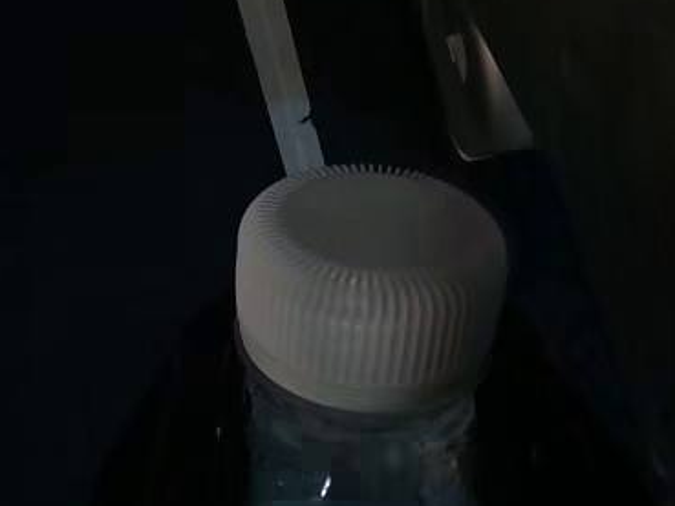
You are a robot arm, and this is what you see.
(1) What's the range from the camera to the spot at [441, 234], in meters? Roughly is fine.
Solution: about 0.07 m
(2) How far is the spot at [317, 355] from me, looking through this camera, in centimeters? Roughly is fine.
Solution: about 7 cm
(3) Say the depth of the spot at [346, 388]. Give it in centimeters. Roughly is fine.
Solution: about 7 cm
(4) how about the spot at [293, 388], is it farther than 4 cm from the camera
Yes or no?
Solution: yes
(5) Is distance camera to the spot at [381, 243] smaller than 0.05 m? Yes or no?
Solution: no
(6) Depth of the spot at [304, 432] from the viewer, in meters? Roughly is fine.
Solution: about 0.07 m
